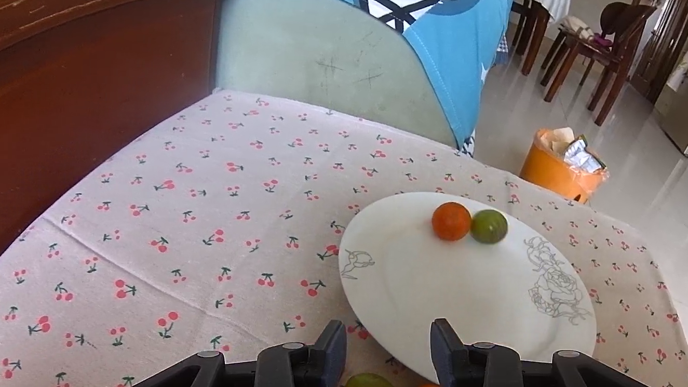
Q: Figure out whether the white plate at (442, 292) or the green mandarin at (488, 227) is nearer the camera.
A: the white plate
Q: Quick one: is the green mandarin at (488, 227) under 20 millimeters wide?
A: no
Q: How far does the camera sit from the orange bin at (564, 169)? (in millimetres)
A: 770 millimeters
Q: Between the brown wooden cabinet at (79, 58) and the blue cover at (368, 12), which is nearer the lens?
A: the brown wooden cabinet
